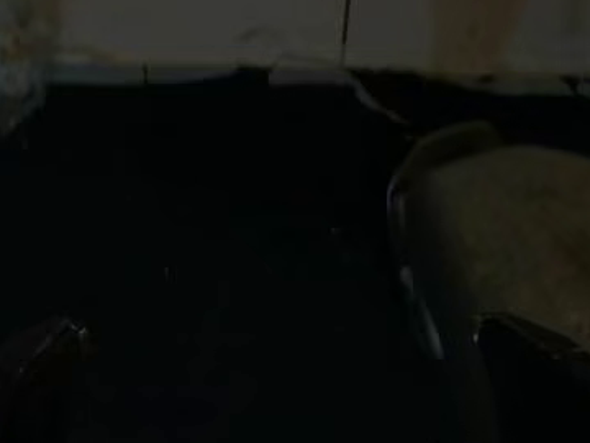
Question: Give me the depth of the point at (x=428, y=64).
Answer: 58.2 cm.

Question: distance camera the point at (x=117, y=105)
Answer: The depth is 57.1 cm.

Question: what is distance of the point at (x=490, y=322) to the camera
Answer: It's about 11.0 cm away.

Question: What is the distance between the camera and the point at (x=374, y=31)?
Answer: The point at (x=374, y=31) sits about 57.2 cm away.

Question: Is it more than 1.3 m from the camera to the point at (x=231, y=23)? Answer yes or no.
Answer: No

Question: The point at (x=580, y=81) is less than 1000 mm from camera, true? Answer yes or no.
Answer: Yes

